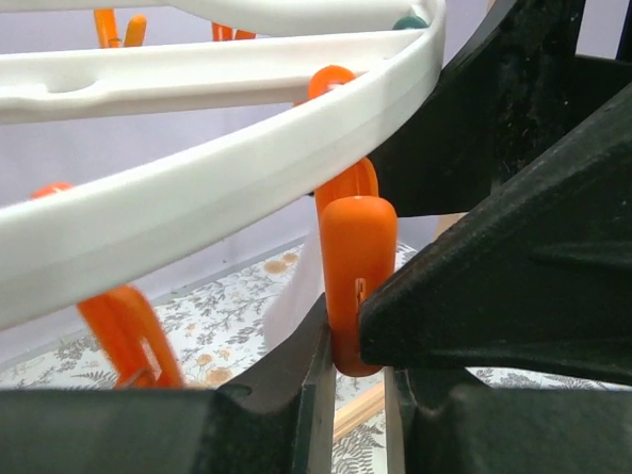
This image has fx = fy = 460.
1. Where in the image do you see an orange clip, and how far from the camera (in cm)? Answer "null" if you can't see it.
(356, 270), 9.5 centimeters
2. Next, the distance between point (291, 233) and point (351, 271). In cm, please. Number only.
81.0
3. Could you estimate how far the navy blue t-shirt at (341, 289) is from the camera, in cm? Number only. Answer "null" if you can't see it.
null
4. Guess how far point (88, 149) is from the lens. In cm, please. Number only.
59.4
